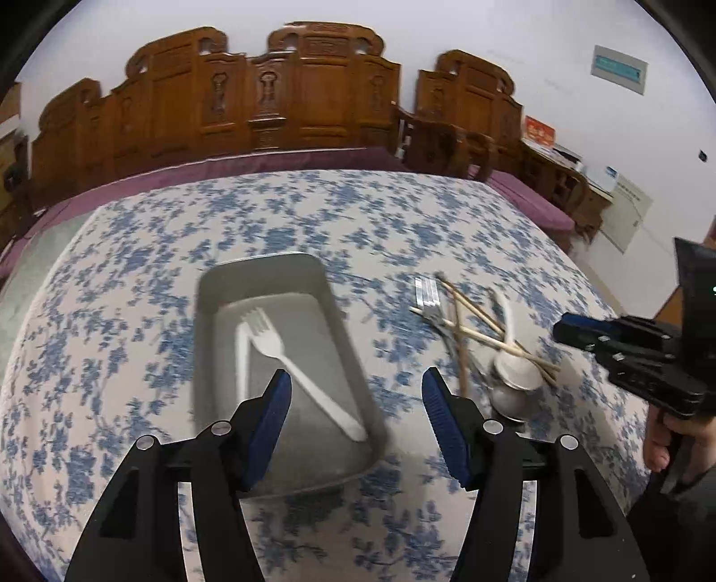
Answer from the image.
In this picture, how far from the camera is the surface at [480, 383]?
(A) 17 cm
(B) 25 cm
(C) 8 cm
(D) 11 cm
(B)
Find the depth of the surface at [386, 129].
(A) 109 cm
(B) 30 cm
(C) 207 cm
(D) 57 cm
(A)
the surface at [357, 219] further from lens than the surface at [527, 232]
(A) Yes
(B) No
(B)
What depth does the camera see the surface at [314, 99] at?
(A) 95 cm
(B) 50 cm
(A)
How far does the surface at [548, 145] lie from the point of view of this shot?
(A) 123 cm
(B) 78 cm
(C) 31 cm
(D) 50 cm
(A)
